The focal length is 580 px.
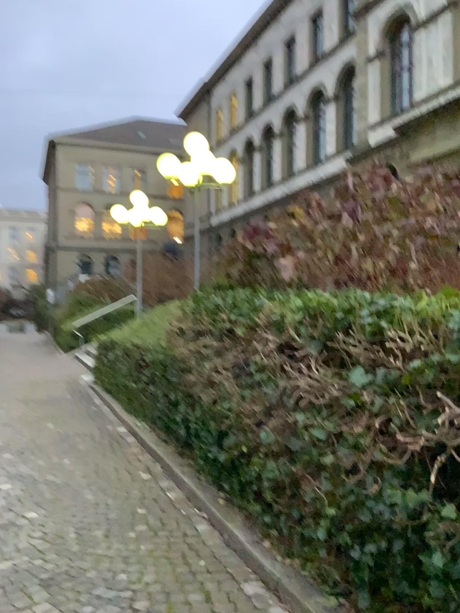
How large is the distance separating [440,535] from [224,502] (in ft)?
7.02

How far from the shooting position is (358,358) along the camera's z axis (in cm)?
272

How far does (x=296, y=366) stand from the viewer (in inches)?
128

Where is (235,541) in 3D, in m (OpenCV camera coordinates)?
(0.04, 1.46, 3.63)

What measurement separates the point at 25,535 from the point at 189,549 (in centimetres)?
110

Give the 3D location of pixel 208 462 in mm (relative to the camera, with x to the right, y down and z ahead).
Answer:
(-159, 1152, 4309)

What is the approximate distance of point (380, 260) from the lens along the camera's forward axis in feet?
12.9

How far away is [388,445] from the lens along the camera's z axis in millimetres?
2528

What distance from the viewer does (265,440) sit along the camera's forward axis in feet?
10.8

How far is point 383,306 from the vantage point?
2716mm

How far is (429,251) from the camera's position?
3629 mm

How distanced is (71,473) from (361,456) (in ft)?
10.1

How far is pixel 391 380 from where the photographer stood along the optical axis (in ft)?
8.20

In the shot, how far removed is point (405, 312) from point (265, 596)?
153cm

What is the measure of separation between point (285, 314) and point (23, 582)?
6.76 feet

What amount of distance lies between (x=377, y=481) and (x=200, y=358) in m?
2.53

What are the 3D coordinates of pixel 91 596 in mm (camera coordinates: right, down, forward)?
(-700, 1458, 2948)

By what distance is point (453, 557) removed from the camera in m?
2.07
